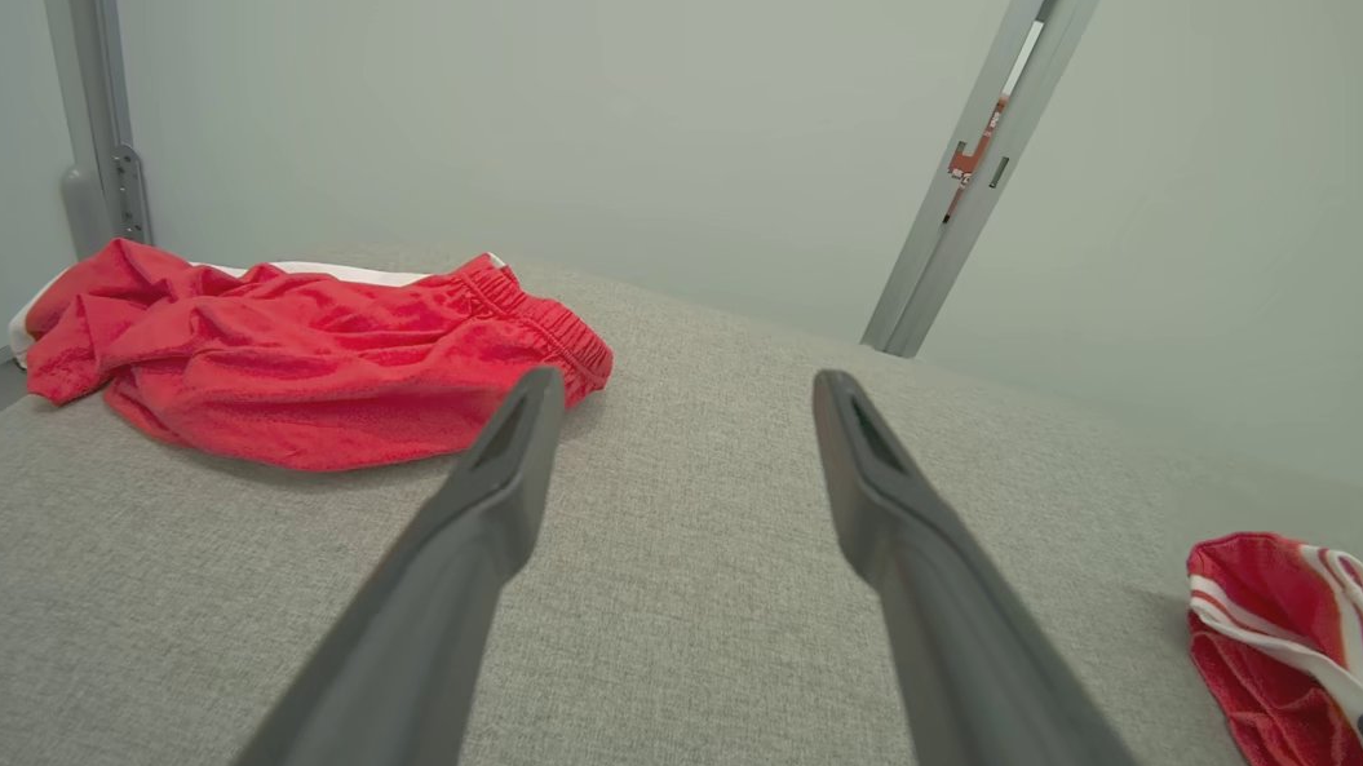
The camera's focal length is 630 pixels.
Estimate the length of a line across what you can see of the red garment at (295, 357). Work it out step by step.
True size: about 25.8 cm
Endpoints: (31, 346), (609, 372)
Size in pixels = sqrt((609 - 31)^2 + (372 - 346)^2) = 579 px
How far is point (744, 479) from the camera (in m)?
0.301
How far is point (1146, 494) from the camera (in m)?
0.383
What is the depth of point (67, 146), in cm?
66.5
